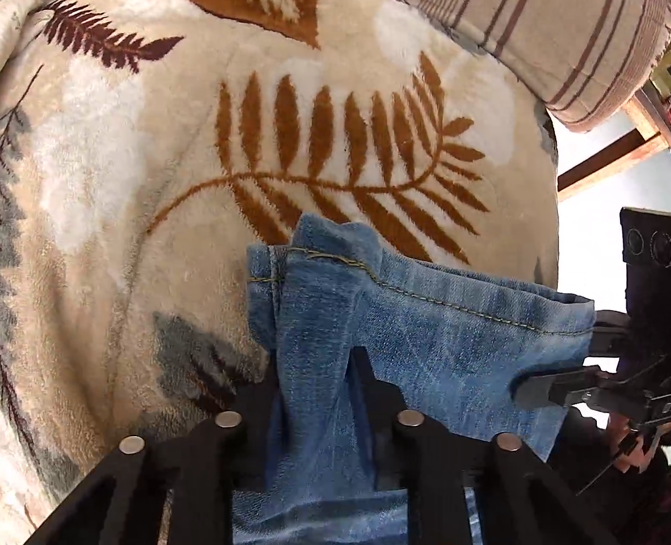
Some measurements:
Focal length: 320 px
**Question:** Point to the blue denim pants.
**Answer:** (426, 331)

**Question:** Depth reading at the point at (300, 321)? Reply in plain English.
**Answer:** The scene depth at the point at (300, 321) is 11.3 centimeters.

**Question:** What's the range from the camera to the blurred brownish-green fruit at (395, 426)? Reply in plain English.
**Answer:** I can't find the blurred brownish-green fruit in this picture.

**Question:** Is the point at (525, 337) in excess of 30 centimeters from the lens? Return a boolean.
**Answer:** False

